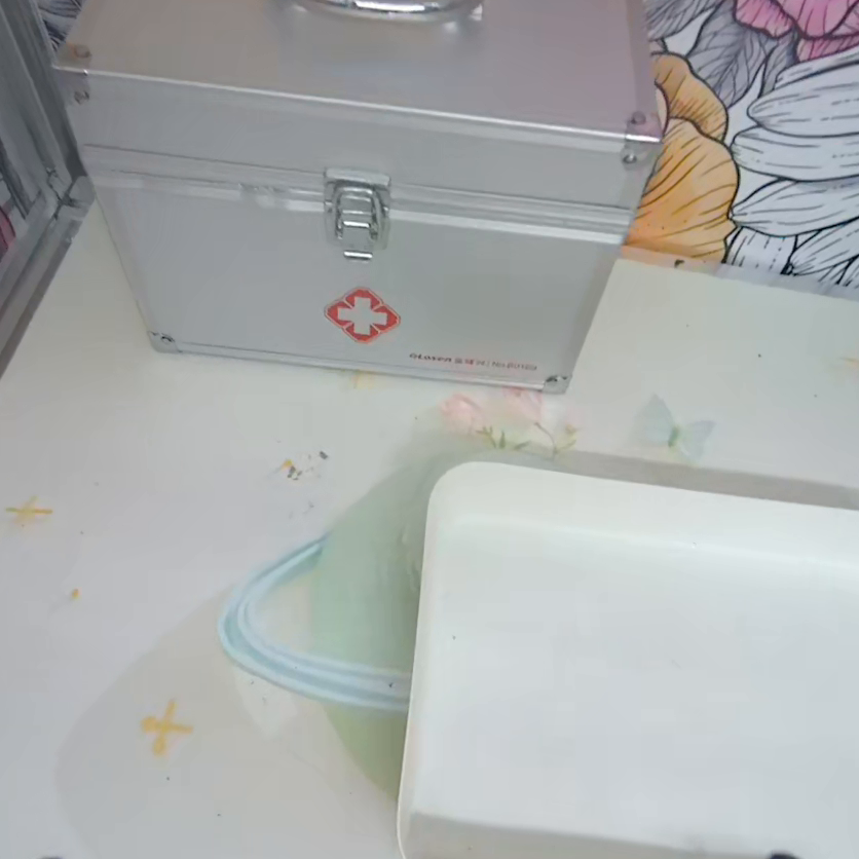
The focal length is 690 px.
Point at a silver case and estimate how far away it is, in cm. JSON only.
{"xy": [255, 111], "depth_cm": 29.0}
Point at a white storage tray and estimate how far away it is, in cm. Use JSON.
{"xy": [707, 685], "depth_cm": 34.8}
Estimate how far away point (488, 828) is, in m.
0.31
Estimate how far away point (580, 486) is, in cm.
35.5
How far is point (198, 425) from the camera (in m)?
0.40
